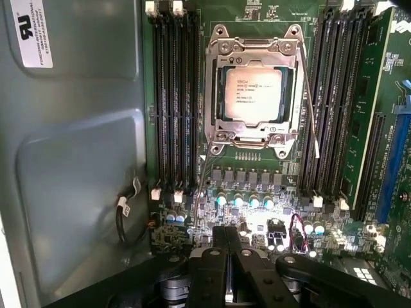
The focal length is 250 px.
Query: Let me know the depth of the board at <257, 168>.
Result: The camera is 21.8 cm from the board at <257, 168>.
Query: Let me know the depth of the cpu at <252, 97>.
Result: The camera is 19.6 cm from the cpu at <252, 97>.
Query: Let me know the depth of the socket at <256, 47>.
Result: The camera is 18.7 cm from the socket at <256, 47>.
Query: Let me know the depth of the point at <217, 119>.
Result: The camera is 20.8 cm from the point at <217, 119>.
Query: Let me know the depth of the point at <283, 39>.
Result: The camera is 18.5 cm from the point at <283, 39>.
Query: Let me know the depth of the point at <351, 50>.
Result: The camera is 18.2 cm from the point at <351, 50>.
